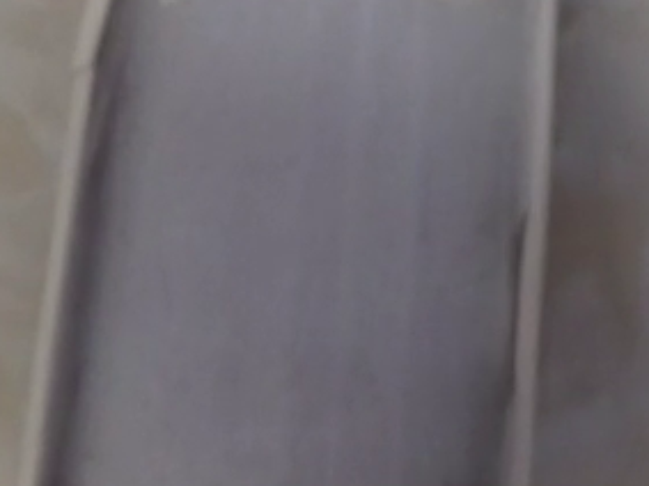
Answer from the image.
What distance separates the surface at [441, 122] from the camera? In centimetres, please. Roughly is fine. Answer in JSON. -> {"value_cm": 19}
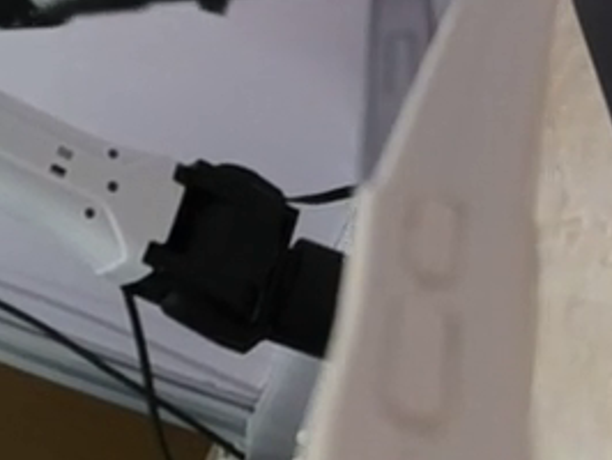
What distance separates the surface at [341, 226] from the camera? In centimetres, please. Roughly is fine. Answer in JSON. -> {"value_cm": 90}
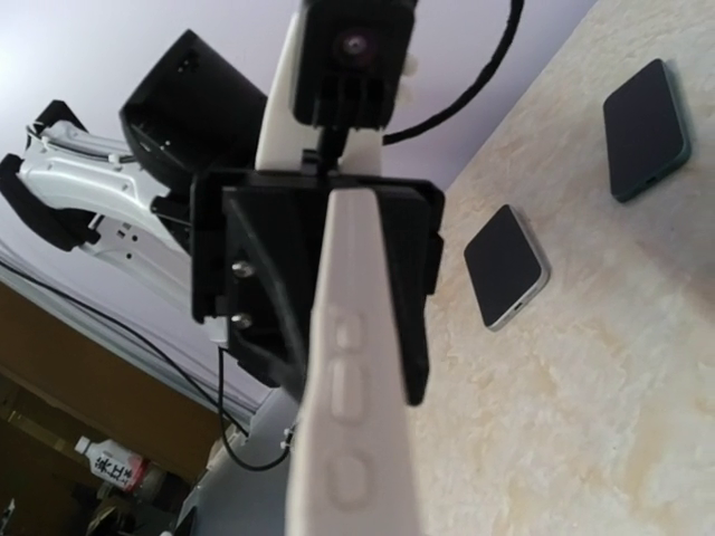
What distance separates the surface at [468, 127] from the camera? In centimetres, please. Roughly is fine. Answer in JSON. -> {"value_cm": 79}
